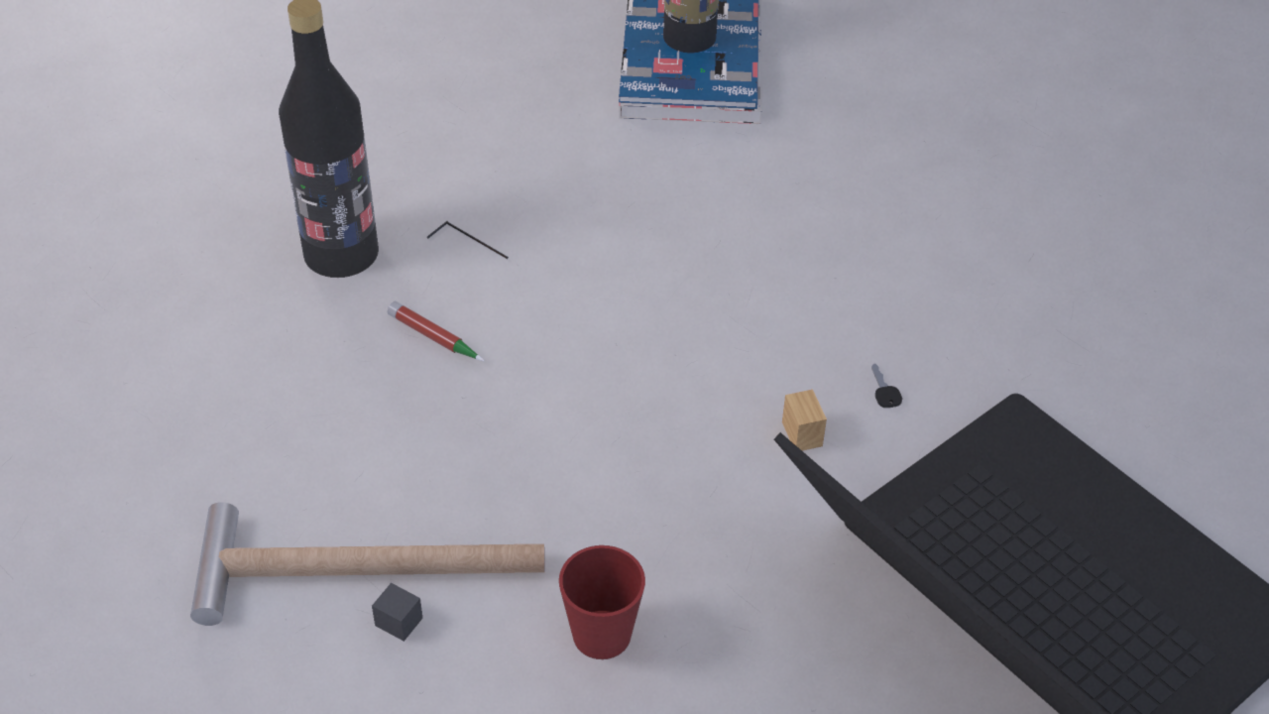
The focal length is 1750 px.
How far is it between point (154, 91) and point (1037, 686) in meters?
1.16

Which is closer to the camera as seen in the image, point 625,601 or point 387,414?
point 625,601

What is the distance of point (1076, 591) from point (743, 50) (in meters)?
0.76

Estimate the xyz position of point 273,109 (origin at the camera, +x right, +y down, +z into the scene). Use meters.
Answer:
(-0.397, -0.272, 1.924)

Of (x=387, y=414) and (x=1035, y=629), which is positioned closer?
(x=1035, y=629)

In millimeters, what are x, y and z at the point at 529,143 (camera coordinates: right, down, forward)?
(-113, -231, 1893)

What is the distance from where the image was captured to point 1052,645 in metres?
1.46

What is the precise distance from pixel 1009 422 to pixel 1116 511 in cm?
12.9

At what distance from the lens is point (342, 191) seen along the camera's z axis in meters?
1.67

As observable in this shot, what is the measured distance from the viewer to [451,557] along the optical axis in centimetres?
149.2

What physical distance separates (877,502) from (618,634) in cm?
28.2

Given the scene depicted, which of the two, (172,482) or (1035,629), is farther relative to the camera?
(172,482)

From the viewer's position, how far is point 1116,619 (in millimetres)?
1475

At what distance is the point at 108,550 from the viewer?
1521mm

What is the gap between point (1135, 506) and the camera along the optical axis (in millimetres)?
1556

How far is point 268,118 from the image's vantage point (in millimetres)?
1914

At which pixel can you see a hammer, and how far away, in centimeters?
[336,561], 148.9 centimeters

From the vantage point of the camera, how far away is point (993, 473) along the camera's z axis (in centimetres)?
157.9
